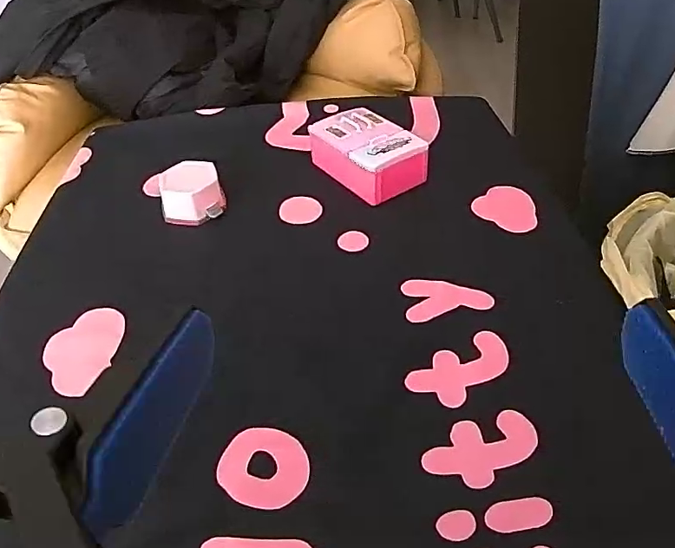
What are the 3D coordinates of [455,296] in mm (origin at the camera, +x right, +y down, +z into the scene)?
(90, 19, 408)

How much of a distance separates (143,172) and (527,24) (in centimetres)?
76.2

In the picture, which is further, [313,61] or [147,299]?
[313,61]

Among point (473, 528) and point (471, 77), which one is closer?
point (473, 528)

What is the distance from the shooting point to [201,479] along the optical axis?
12.00 inches

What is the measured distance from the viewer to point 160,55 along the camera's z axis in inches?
27.58

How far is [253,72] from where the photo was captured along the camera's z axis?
75.8cm

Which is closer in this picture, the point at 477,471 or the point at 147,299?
the point at 477,471

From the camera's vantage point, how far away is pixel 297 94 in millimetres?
773

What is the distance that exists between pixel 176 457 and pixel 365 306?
182mm

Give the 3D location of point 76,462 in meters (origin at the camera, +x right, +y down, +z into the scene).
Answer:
(-0.043, 0.032, 0.076)

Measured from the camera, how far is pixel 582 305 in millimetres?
386

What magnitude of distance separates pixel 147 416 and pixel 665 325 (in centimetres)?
10.1

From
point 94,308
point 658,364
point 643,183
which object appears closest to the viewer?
point 658,364

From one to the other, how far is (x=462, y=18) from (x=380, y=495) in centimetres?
276.0

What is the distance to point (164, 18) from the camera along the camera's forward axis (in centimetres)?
70.4

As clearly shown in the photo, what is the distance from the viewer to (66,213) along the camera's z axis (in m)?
0.515

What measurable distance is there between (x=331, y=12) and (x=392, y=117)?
202 mm

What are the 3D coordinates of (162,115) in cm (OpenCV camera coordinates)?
(-25.5, -21.4, 71.1)

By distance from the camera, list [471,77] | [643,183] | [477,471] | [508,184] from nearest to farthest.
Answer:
1. [477,471]
2. [508,184]
3. [643,183]
4. [471,77]

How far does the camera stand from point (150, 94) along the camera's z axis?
71.6cm

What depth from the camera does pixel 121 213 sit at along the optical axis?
51.5 centimetres

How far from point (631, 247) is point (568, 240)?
5.9cm
